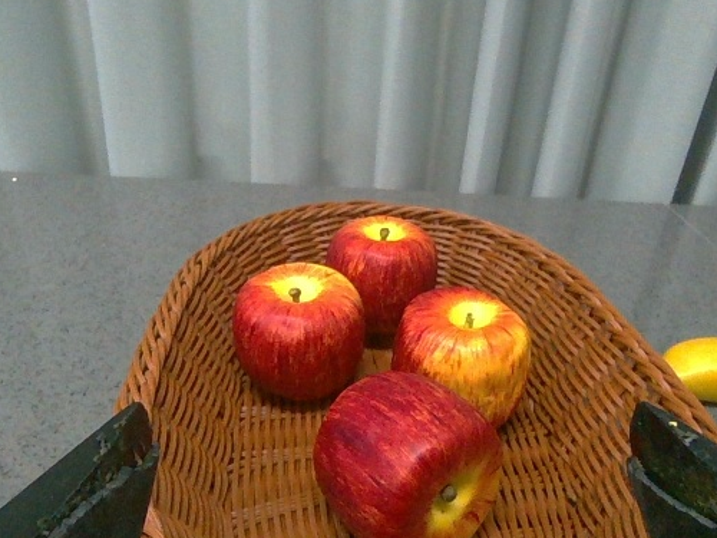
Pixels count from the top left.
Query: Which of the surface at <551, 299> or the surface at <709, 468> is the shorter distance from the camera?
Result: the surface at <709, 468>
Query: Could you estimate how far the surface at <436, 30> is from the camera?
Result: 60.0 cm
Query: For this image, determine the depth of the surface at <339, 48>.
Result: 63.0 cm
